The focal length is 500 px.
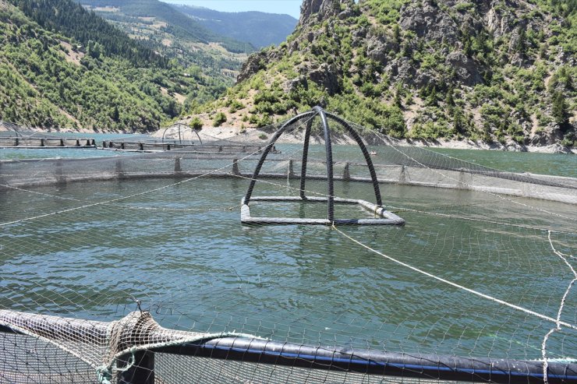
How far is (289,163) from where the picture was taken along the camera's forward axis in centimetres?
2922

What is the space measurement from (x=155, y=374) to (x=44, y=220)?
13810 millimetres

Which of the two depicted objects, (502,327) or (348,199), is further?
(348,199)

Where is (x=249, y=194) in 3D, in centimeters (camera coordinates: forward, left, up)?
(1853, 146, -9)

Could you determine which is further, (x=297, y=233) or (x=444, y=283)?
(x=297, y=233)

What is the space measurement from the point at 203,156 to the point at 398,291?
2504cm

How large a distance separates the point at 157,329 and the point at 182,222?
1365cm

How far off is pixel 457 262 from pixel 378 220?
13.3ft

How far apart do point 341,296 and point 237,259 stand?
338 cm

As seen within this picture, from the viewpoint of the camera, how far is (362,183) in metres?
30.0

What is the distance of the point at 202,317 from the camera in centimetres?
853

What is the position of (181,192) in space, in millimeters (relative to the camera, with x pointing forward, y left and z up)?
(24125, 5188, 0)

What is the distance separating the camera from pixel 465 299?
10086 millimetres

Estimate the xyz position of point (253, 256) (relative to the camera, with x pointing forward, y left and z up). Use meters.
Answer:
(12.77, 0.89, -1.66)

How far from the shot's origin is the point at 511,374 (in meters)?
3.14

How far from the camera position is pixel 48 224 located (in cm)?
1567

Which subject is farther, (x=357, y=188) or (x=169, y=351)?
(x=357, y=188)

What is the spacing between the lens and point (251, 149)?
141 ft

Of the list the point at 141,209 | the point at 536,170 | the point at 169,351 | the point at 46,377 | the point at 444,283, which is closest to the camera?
the point at 169,351

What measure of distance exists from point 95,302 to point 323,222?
8.39 meters

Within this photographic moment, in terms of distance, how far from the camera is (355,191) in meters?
26.7

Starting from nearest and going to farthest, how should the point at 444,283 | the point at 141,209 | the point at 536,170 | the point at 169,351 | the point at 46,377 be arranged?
the point at 169,351 → the point at 46,377 → the point at 444,283 → the point at 141,209 → the point at 536,170

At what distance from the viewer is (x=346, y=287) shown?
10.6m
